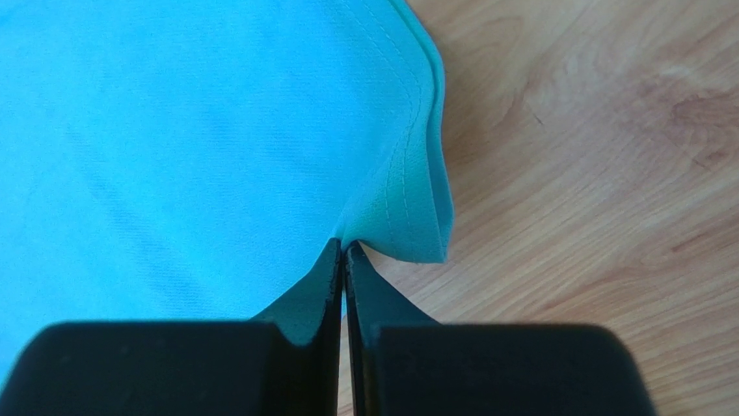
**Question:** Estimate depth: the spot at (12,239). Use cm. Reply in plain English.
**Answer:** Its depth is about 24.8 centimeters.

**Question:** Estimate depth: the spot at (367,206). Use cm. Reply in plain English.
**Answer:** Its depth is about 17.5 centimeters.

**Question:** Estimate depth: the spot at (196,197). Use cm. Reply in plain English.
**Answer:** Its depth is about 20.4 centimeters.

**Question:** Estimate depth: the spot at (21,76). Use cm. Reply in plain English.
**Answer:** Its depth is about 21.0 centimeters.

